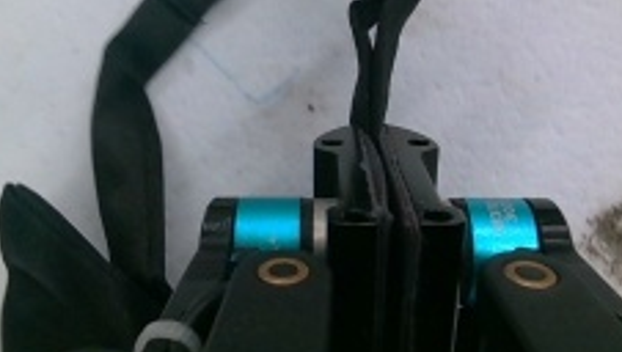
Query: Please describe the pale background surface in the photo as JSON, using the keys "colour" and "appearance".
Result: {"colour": "white", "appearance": "slightly textured"}
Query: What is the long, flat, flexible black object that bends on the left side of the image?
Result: A black strap.
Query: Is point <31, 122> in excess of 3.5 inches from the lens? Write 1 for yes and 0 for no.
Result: 1
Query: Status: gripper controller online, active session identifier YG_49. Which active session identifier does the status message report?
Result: The status message reports the active session identifier YG_49.
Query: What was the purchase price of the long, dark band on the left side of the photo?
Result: The photo cannot show that.
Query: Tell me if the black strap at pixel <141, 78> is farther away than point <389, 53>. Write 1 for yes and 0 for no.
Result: 1
